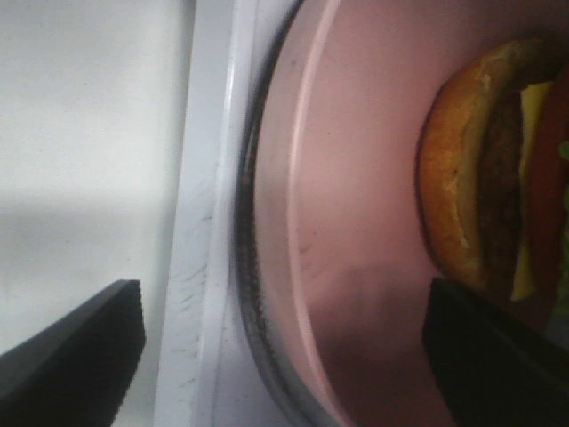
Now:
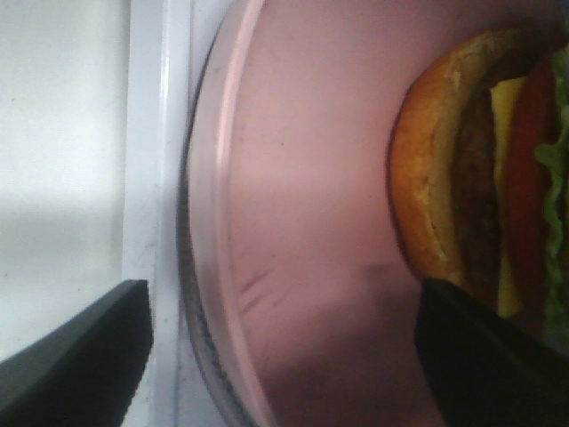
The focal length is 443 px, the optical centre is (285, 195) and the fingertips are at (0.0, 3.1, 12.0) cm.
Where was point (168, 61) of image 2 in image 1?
[235, 56]
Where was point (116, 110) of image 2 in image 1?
[171, 102]
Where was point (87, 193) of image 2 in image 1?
[144, 186]
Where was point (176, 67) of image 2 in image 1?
[241, 60]
